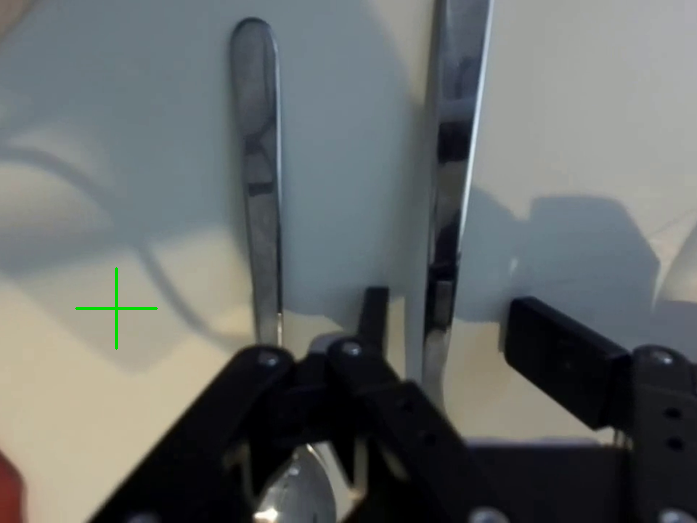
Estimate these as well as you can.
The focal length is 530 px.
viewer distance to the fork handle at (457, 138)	0.15 meters
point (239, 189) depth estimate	0.16 meters
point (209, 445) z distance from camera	0.09 meters
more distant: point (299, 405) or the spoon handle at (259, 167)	The spoon handle at (259, 167)
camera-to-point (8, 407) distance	0.20 meters
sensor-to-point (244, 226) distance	0.17 meters
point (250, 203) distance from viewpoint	0.16 meters
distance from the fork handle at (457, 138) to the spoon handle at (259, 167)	0.06 meters
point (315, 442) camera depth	0.12 meters
